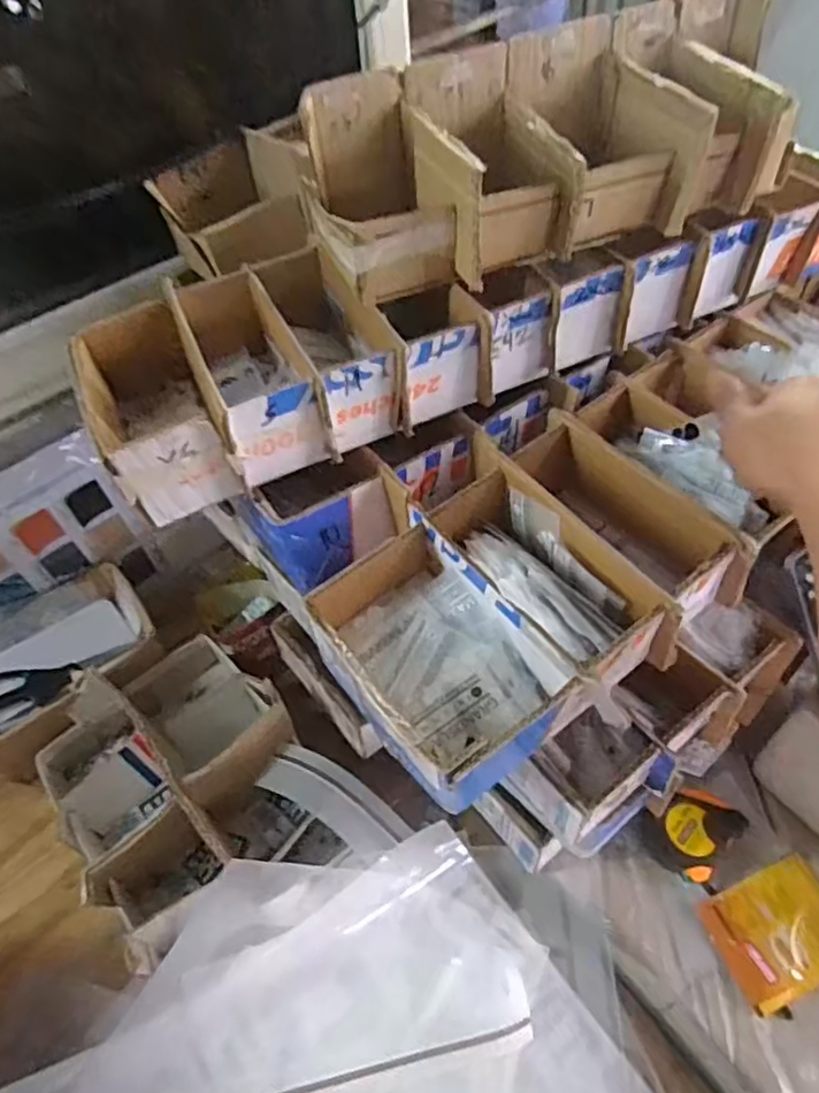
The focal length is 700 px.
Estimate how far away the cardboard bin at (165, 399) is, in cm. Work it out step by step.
Opposite edges: (107, 318), (189, 516)
True size ~ 15.3 cm
Size in pixels = sqrt((189 - 107)**2 + (516 - 318)**2) = 214 px
Depth = focal length * true size / size in pixels = 700 * 15.3 / 214 = 50.0 cm
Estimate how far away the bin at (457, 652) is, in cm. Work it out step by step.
Opposite edges: (352, 566), (522, 761)
True size ~ 16.5 cm
Size in pixels = sqrt((522 - 352)**2 + (761 - 566)**2) = 259 px
Depth = focal length * true size / size in pixels = 700 * 16.5 / 259 = 44.6 cm
